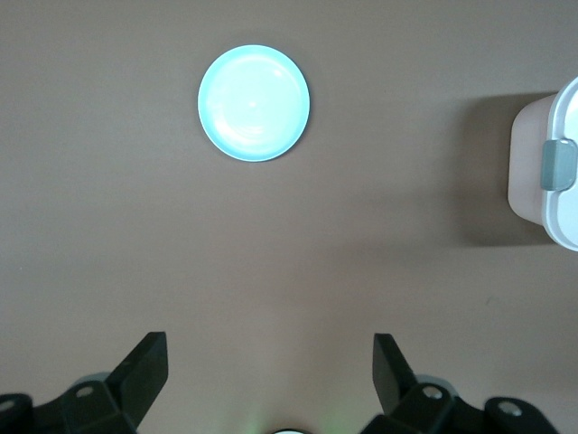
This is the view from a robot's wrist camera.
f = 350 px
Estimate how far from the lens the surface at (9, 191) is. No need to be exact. 64 cm
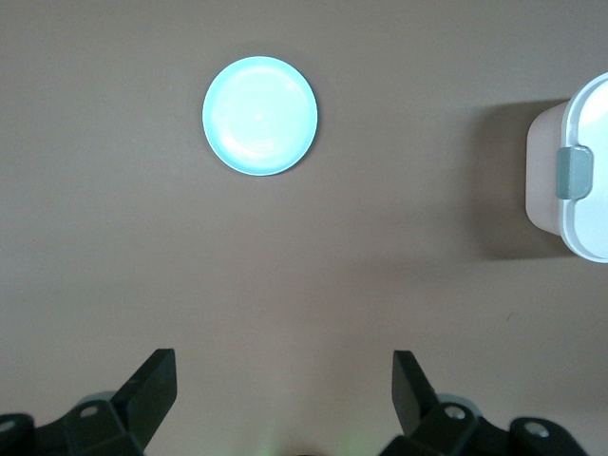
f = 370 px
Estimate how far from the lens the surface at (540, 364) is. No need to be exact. 66 cm
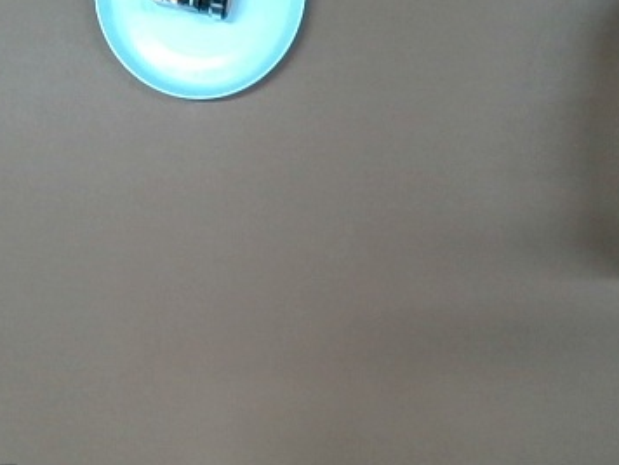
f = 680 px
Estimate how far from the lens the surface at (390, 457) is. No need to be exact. 66 cm
